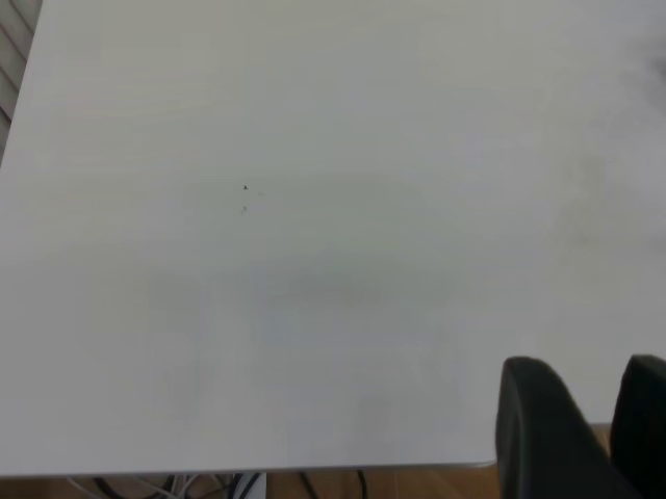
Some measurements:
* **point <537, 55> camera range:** 62 cm
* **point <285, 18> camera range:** 64 cm
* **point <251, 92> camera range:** 61 cm
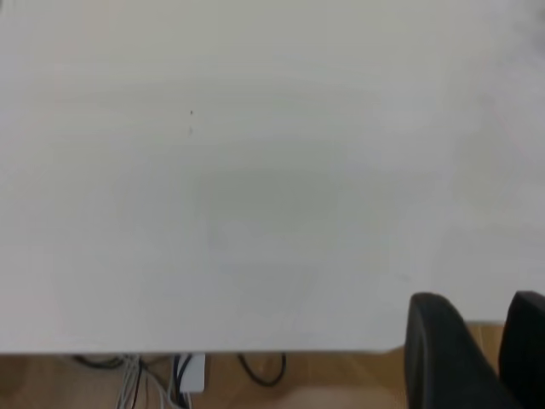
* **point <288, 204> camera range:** 51 cm
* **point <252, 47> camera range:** 57 cm
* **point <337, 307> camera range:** 47 cm
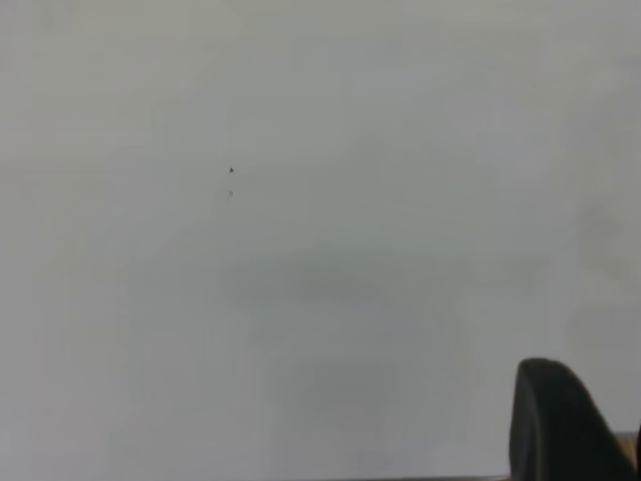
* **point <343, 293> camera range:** 51 cm
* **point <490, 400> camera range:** 47 cm
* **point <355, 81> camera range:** 60 cm
